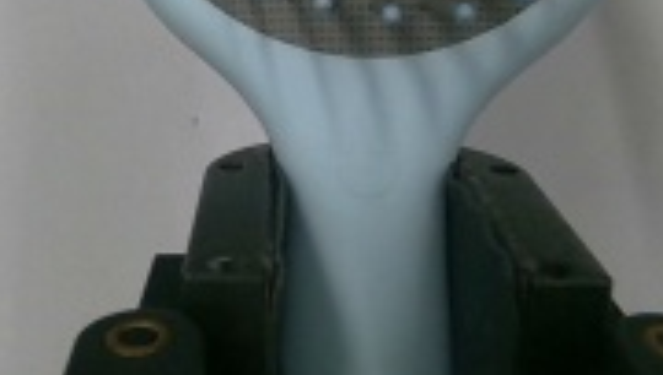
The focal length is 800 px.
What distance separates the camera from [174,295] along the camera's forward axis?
79 millimetres

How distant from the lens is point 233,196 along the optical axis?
0.285 feet

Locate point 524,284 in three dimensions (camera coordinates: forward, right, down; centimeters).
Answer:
(7.1, 1.7, 0.8)

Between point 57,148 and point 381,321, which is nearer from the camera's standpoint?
point 381,321

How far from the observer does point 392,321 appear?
3.50 inches

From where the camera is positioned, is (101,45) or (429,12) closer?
(429,12)

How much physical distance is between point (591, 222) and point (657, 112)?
0.03m

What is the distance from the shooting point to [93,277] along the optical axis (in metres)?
0.18

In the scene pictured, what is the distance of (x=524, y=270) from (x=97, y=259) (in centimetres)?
13.3

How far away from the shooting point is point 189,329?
0.07m

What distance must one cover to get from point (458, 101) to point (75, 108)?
125 millimetres

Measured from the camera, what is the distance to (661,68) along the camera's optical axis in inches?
8.19

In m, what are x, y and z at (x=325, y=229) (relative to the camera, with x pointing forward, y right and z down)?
(0.090, -0.001, 0.005)

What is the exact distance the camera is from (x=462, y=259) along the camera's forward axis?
3.43 inches

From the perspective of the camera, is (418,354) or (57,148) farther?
(57,148)

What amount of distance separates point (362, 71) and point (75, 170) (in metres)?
0.12

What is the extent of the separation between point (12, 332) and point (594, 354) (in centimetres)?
14.4

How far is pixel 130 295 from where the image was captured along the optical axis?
0.18m

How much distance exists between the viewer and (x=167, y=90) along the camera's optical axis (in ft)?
0.64

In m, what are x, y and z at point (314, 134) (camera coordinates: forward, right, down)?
(0.091, -0.002, -0.006)
